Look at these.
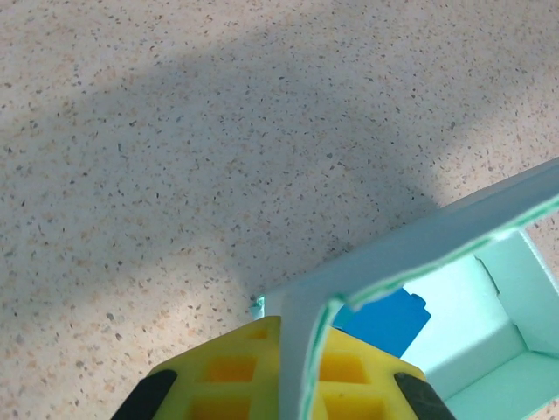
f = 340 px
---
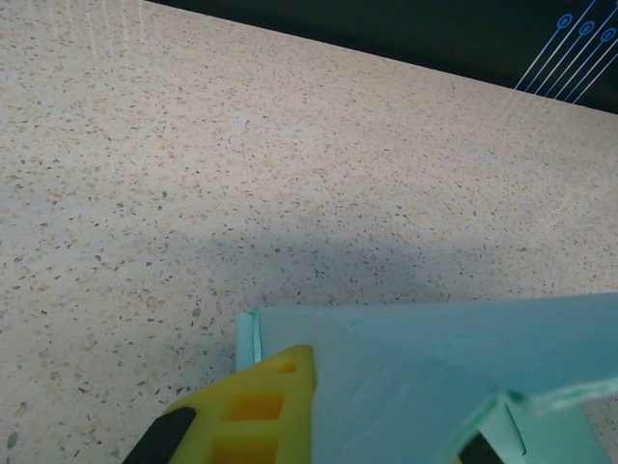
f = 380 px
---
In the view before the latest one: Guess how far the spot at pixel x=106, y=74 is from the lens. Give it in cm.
From the look of it, the spot at pixel x=106, y=74 is 22.9 cm from the camera.
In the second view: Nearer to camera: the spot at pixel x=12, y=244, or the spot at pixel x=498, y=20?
In the comparison between the spot at pixel x=12, y=244 and the spot at pixel x=498, y=20, the closer to the camera is the spot at pixel x=12, y=244.
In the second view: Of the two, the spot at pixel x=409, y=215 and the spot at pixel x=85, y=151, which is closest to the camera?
Between the spot at pixel x=409, y=215 and the spot at pixel x=85, y=151, the one that comes first in depth is the spot at pixel x=85, y=151.
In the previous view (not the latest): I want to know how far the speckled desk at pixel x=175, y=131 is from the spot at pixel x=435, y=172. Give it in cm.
In the real scene, the speckled desk at pixel x=175, y=131 and the spot at pixel x=435, y=172 are separated by 18.8 cm, point to point.
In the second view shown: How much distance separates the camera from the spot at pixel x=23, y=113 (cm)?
The spot at pixel x=23, y=113 is at a depth of 24.7 cm.
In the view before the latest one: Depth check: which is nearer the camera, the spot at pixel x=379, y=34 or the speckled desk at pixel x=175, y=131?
For the spot at pixel x=379, y=34 versus the speckled desk at pixel x=175, y=131, closer to the camera is the speckled desk at pixel x=175, y=131.
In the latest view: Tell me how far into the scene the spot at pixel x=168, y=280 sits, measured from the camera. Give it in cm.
The z-distance from the camera to the spot at pixel x=168, y=280 is 20.2 cm.
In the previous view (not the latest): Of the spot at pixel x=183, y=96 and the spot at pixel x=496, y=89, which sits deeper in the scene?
Of the spot at pixel x=183, y=96 and the spot at pixel x=496, y=89, the more distant from the viewpoint is the spot at pixel x=496, y=89.
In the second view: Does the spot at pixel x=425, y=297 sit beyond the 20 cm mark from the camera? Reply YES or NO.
YES.
